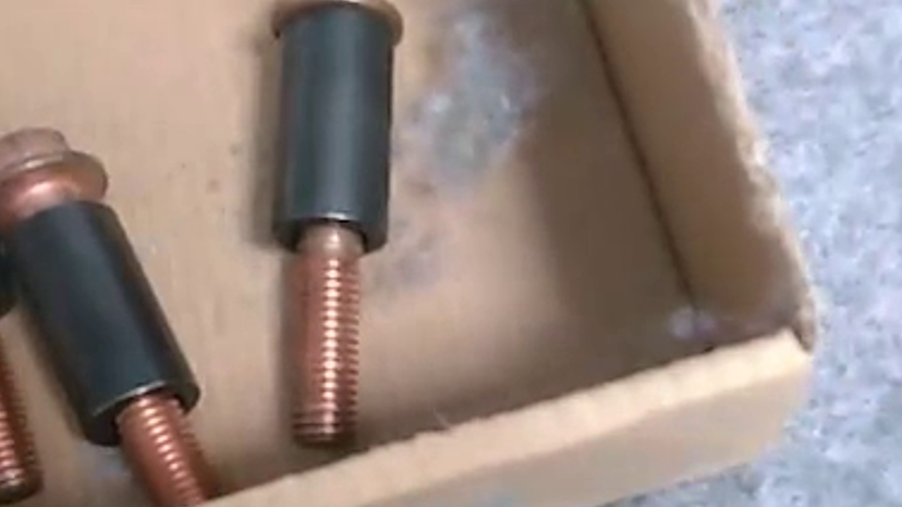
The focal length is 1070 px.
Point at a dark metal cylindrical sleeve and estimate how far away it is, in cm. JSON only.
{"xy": [113, 352], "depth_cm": 15.6}
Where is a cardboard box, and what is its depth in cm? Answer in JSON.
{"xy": [592, 328], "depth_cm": 16.1}
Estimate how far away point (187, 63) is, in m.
0.185
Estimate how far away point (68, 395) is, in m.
0.159
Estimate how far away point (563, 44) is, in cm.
17.5
